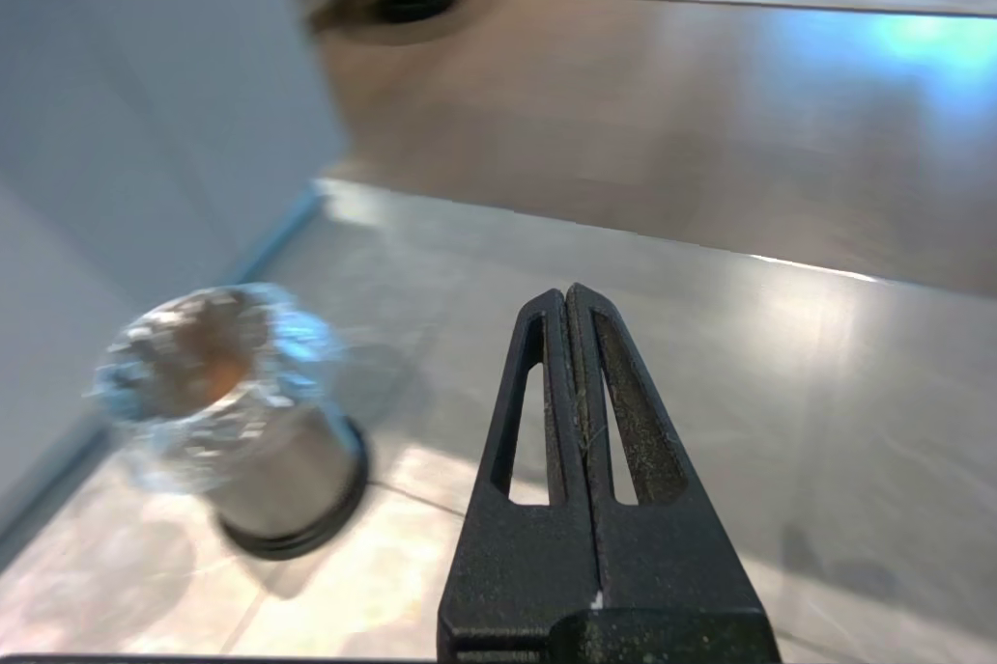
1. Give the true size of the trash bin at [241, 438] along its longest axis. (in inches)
About 13.7 in.
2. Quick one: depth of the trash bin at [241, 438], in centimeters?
About 60.4 cm.
